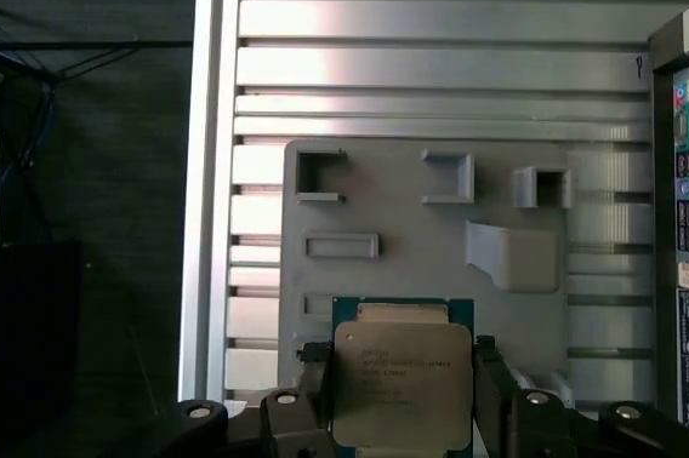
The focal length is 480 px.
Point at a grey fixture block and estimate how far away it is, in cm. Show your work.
Position in the image: (518, 258)
Endpoints: (507, 292), (515, 230)
Size in pixels = √((515 - 507)² + (292 - 230)²) = 63 px
Real size ≈ 3.0 cm
Depth = focal length · real size / size in pixels = 480 · 3.0 / 63 = 22.9 cm
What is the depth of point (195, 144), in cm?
38.5
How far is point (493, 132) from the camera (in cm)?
37.9
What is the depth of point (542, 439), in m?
0.094
